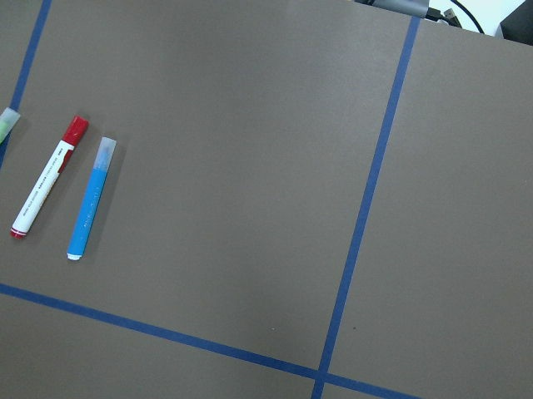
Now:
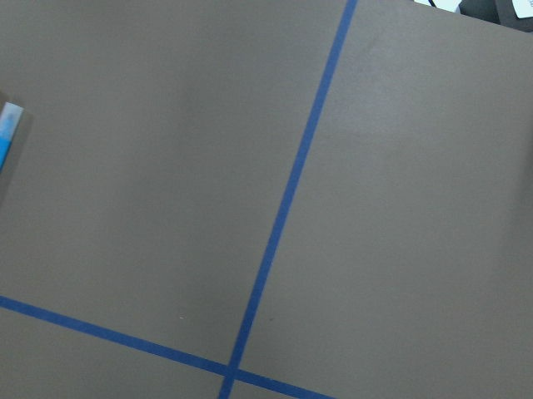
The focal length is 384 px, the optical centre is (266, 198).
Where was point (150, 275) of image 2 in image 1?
[242, 291]
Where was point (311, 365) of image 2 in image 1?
[392, 367]
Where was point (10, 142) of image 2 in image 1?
[107, 173]
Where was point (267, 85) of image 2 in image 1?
[339, 113]
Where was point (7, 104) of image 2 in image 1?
[103, 138]
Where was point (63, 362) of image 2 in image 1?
[168, 374]
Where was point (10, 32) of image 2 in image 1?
[99, 73]
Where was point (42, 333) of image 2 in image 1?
[146, 348]
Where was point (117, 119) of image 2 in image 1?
[204, 150]
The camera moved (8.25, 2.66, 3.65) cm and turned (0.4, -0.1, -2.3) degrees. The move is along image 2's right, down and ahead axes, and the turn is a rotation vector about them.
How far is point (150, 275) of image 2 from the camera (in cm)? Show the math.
Match in image 1: (242, 291)
Lens distortion: small
With the camera's turn undone = (242, 291) rotated by (-0.4, 0.1, 2.3) degrees = (239, 293)
Disparity in x = 239 − 150 = 89 px
Pixels from centre = 239 − 266 = -27 px
Depth = (focal length × move right − pixels from centre × move ahead) ÷ disparity = (384 × 8.25 − (-27) × 3.65) ÷ 89 = (3168 − (-98.55)) ÷ 89 = 3266.55 ÷ 89 = 36.7 cm
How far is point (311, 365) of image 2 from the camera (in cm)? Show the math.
Match in image 1: (392, 367)
Lens distortion: small
With the camera's turn undone = (392, 367) rotated by (-0.4, 0.1, 2.3) degrees = (386, 375)
Disparity in x = 386 − 311 = 75 px
Pixels from centre = 386 − 266 = 120 px
Depth = (focal length × move right − pixels from centre × move ahead) ÷ disparity = (384 × 8.25 − 120 × 3.65) ÷ 75 = (3168 − 438) ÷ 75 = 2730 ÷ 75 = 36.4 cm
